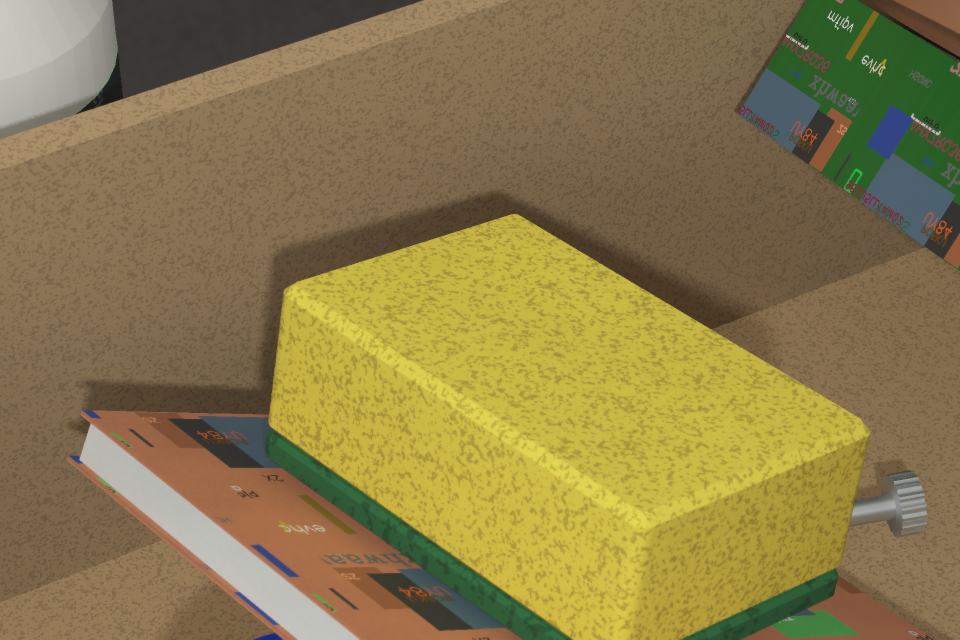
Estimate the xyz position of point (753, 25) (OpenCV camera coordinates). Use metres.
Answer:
(0.061, -0.066, 0.700)

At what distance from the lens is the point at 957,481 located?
71.7cm

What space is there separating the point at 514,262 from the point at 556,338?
3.0 centimetres

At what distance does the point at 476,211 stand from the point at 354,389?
0.110m

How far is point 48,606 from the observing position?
27.18 inches

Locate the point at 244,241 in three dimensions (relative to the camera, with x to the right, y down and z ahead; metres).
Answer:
(-0.050, -0.017, 0.663)

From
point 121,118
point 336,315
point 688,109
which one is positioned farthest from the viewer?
point 688,109

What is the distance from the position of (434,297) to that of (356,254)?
0.082 m

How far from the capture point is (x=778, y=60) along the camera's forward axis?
70.0cm

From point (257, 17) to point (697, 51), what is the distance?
197mm

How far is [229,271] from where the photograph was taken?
26.21 inches

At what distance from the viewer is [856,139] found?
67.1 centimetres

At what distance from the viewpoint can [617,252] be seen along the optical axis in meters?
0.723

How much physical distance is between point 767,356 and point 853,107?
0.092 metres

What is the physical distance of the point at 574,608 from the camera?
0.560 meters

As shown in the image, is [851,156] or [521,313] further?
[851,156]

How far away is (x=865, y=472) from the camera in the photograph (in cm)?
71.9

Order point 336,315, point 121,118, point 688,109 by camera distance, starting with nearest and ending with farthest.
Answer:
point 336,315 → point 121,118 → point 688,109

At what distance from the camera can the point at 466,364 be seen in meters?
0.581

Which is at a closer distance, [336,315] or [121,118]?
[336,315]

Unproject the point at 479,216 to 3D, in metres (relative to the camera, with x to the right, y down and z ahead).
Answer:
(0.000, -0.023, 0.693)

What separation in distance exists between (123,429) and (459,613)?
0.081 metres
